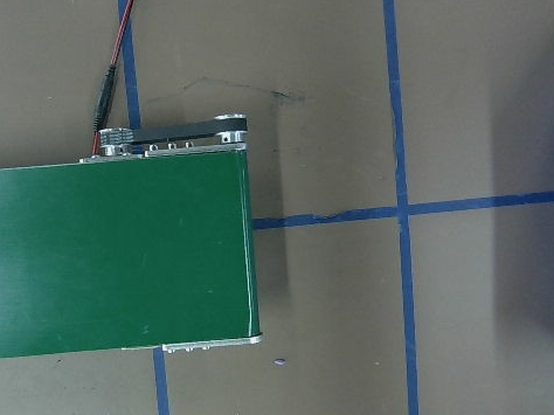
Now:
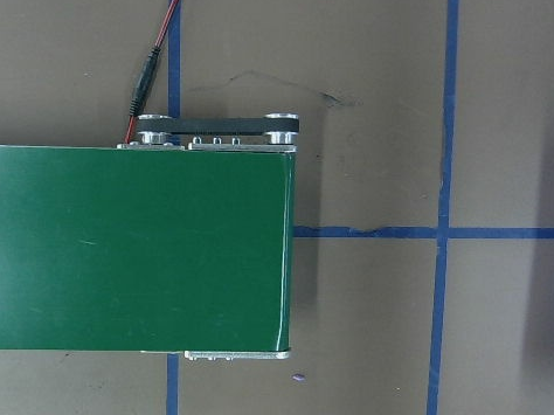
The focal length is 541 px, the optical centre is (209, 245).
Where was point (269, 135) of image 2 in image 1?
[220, 135]
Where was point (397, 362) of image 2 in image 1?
[374, 339]
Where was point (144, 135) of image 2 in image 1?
[106, 148]
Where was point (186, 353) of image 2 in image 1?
[164, 346]
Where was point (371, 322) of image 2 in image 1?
[343, 302]
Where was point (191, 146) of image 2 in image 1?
[147, 154]
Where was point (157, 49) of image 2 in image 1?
[112, 68]
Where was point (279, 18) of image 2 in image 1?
[224, 25]
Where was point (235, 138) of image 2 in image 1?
[188, 142]
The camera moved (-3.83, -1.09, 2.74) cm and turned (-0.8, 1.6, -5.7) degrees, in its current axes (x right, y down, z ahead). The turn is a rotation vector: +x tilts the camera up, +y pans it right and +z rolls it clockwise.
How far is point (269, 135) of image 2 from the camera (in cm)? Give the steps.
In image 1: (220, 135)
Lens distortion: small
Without the rotation = (220, 135) rotated by (0.8, -1.6, 5.7) degrees = (216, 128)
Parallax in x = 216 - 269 = -53 px
Pixels from centre = 216 - 209 = 7 px
Depth = (focal length * move right - pixels from centre * move ahead) / parallax = (541 * (-3.83) - 7 * 2.74) / (-53) = (-2072.03 - 19.18) / (-53) = -2091.21 / (-53) = 39.5 cm
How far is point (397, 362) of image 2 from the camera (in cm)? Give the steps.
In image 1: (374, 339)
Lens distortion: small
Without the rotation = (374, 339) rotated by (0.8, -1.6, 5.7) degrees = (348, 346)
Parallax in x = 348 - 397 = -49 px
Pixels from centre = 348 - 209 = 139 px
Depth = (focal length * move right - pixels from centre * move ahead) / parallax = (541 * (-3.83) - 139 * 2.74) / (-49) = (-2072.03 - 380.86) / (-49) = -2452.89 / (-49) = 50.1 cm
